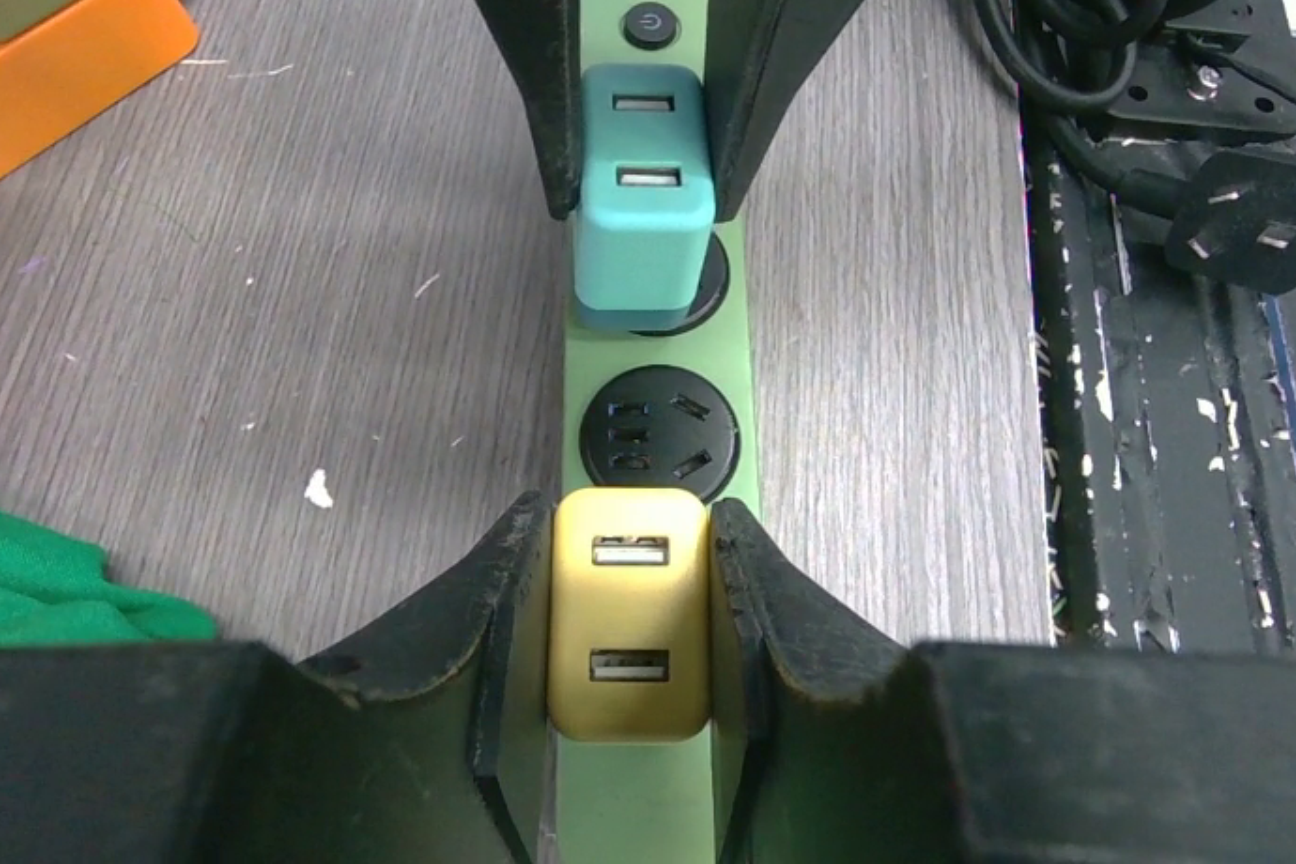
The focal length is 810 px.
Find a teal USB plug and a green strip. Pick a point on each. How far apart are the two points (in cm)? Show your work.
Teal USB plug: pixel (643, 226), depth ≈ 15.2 cm
Green strip: pixel (632, 787), depth ≈ 16.0 cm
Difference in the image plane ≈ 10.9 cm
Depth difference = 16.0 - 15.2 = 0.8 cm
Straight-line distance = √(difference in the image plane² + depth difference²) = √(10.9² + 0.8²) = 10.9 cm
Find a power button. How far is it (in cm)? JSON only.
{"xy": [648, 19], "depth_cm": 22.7}
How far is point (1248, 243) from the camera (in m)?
0.213
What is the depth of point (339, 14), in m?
0.267
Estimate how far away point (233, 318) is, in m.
0.227
